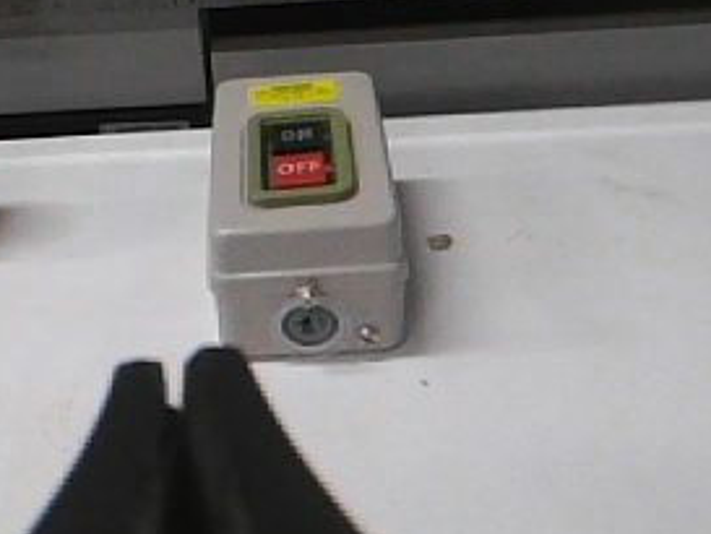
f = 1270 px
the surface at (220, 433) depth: 9.8 cm
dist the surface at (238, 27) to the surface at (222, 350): 40.6 cm
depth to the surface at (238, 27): 50.5 cm
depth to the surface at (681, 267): 43.2 cm
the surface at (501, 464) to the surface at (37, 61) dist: 26.4 cm
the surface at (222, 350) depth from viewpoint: 11.4 cm
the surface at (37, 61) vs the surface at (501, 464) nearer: the surface at (501, 464)
